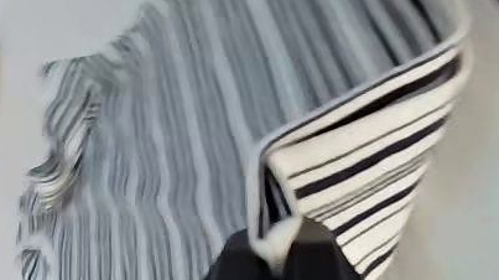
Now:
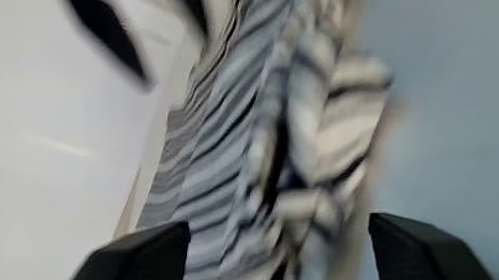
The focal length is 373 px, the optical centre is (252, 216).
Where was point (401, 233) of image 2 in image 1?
on the gripper
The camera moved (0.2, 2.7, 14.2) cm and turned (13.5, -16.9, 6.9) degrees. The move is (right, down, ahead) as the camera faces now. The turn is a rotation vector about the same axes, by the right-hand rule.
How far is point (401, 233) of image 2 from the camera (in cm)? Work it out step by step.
In image 1: it moves with the camera, so can't triangulate
Estimated depth ≈ 8.1 cm
